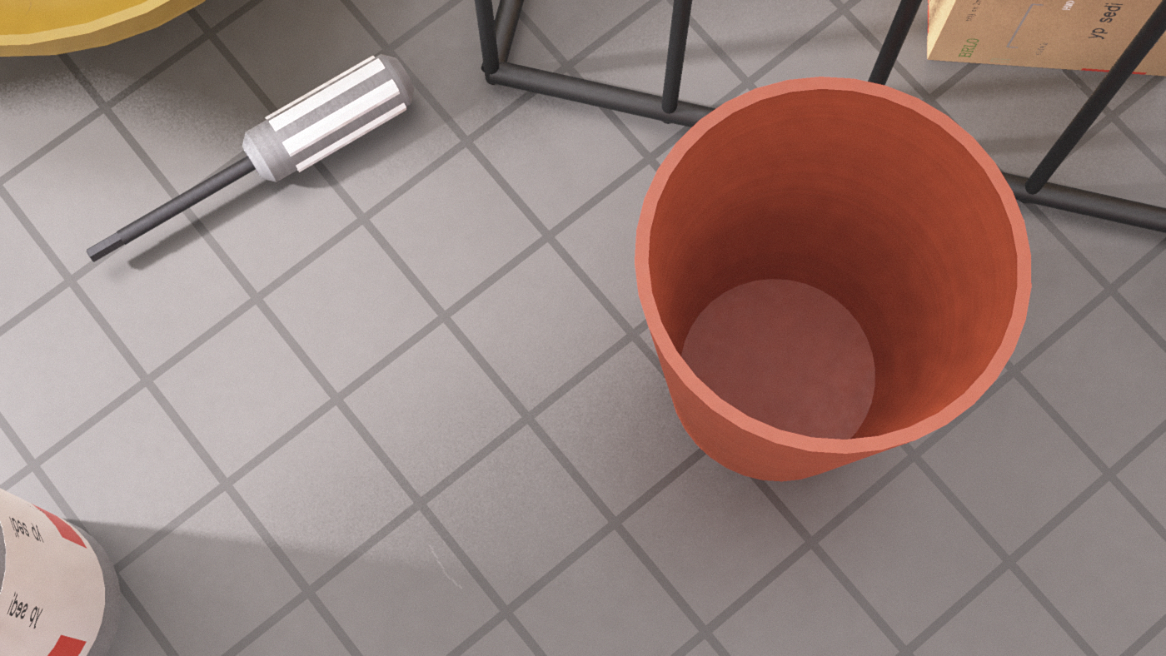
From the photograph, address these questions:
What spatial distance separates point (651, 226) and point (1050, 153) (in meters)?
0.139

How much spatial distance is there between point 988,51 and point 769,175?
0.111 metres

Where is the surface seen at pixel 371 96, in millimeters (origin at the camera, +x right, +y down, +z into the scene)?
(-60, -66, 444)

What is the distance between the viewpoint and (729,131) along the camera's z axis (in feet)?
1.168

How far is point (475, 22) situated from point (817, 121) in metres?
0.144

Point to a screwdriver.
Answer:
[295,136]

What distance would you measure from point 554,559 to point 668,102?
5.23 inches

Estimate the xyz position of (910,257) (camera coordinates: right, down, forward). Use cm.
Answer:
(8.3, -1.8, 39.4)

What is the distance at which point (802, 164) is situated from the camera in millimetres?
382

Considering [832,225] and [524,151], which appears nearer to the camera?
[832,225]

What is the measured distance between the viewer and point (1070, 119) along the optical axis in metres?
0.461

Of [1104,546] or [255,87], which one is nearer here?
[1104,546]

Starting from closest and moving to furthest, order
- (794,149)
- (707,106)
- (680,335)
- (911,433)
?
(911,433)
(794,149)
(680,335)
(707,106)

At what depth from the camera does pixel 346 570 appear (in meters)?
0.424

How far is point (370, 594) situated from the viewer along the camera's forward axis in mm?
423

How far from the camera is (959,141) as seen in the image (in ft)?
1.140

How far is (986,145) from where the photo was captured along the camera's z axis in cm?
45.9

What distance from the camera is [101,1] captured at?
461mm
